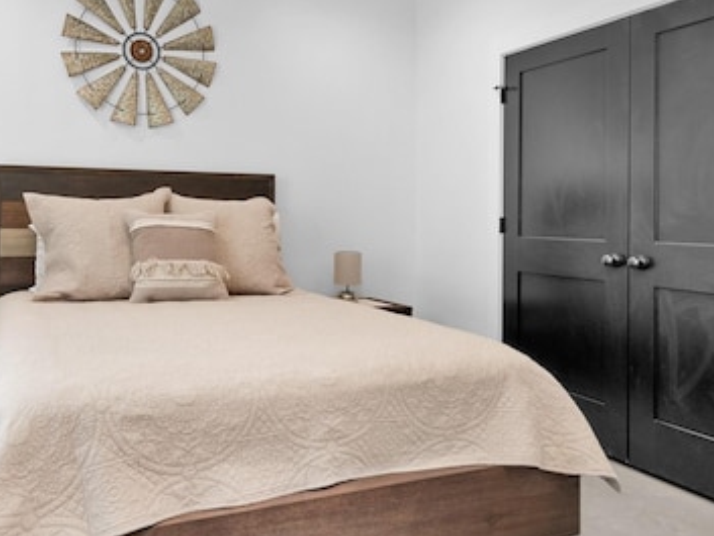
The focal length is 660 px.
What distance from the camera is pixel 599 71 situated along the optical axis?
10.8 ft

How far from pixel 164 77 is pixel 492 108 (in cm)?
188

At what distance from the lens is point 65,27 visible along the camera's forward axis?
334 cm

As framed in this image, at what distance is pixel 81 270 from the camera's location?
9.15ft

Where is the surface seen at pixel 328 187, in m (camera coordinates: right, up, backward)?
(-0.19, 0.52, -4.24)

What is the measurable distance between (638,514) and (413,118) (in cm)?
270

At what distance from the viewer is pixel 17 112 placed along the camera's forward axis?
3257 mm

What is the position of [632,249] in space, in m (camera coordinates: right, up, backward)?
(1.19, 0.09, -3.19)

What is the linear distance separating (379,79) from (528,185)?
1277 millimetres

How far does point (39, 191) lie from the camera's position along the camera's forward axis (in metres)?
3.27

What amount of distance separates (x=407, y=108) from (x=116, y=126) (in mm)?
1946

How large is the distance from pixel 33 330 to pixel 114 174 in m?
1.62

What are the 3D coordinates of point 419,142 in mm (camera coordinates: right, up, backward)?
(395, 838, -4499)

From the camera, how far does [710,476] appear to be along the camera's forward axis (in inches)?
116

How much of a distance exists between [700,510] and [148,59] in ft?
10.9

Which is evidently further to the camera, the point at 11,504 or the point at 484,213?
the point at 484,213

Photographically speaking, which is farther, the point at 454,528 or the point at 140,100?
the point at 140,100

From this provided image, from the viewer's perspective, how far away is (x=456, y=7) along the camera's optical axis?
4.14 meters

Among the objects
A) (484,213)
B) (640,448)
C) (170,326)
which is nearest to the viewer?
(170,326)

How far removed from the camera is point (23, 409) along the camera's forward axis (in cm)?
130

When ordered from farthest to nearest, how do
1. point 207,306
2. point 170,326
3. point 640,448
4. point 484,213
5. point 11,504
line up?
point 484,213 > point 640,448 > point 207,306 > point 170,326 > point 11,504

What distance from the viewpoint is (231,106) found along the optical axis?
387 centimetres
